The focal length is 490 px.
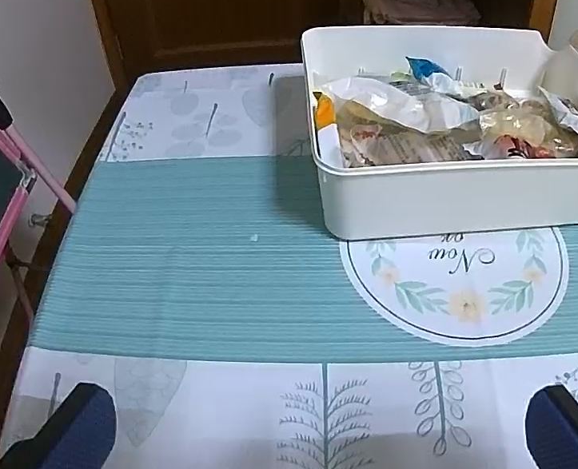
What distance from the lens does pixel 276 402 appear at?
0.33 m

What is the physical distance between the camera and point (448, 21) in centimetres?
115.1

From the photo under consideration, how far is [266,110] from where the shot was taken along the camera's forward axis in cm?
55.8

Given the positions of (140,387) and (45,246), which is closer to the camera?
(140,387)

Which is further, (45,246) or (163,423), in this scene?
(45,246)

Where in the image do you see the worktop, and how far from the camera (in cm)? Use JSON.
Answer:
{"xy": [239, 268], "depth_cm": 40.5}

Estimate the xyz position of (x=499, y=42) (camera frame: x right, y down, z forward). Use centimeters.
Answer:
(24.4, -22.8, 50.9)

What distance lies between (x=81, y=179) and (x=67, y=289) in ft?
3.88

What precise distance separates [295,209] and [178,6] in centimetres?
139.3

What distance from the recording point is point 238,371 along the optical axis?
1.123 feet

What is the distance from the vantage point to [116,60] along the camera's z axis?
66.26 inches

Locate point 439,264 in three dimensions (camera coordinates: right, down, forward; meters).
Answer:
(0.124, 0.025, 0.393)

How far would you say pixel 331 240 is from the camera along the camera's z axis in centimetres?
41.9

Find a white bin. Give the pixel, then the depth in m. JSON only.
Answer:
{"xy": [487, 200], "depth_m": 0.376}

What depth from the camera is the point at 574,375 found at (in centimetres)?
31.2

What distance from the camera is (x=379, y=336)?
353 millimetres

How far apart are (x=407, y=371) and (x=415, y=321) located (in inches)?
1.66

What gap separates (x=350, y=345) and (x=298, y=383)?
0.05m

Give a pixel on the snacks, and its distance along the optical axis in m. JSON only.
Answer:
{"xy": [447, 117], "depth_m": 0.405}

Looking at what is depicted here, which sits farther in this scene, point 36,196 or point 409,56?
point 36,196
